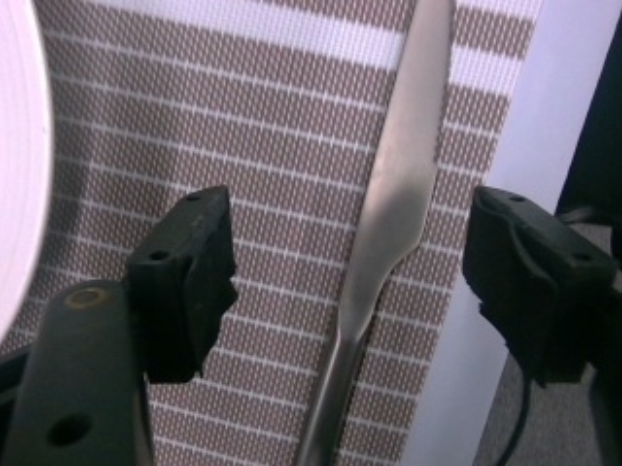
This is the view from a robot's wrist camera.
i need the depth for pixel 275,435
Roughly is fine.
Close to 6 in.
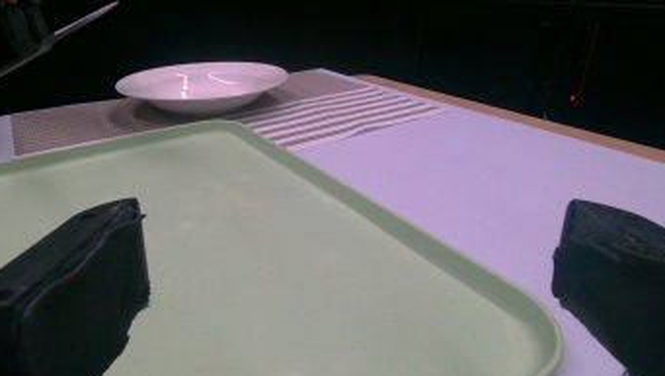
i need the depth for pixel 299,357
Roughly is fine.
Close to 7 in.
